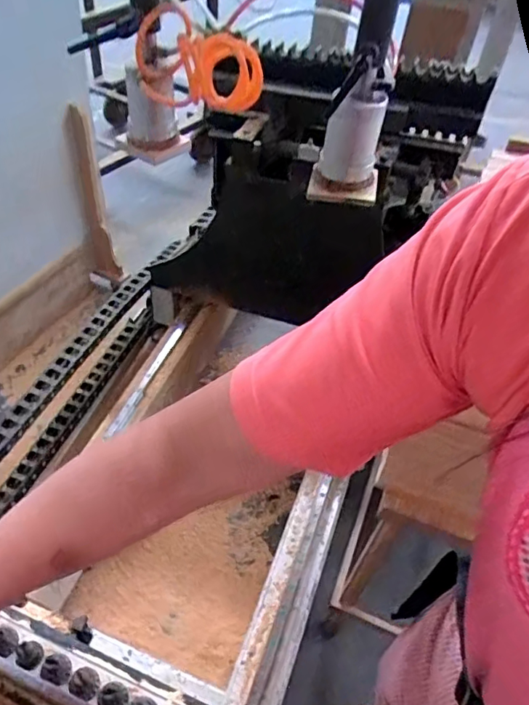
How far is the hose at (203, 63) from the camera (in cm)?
77.5
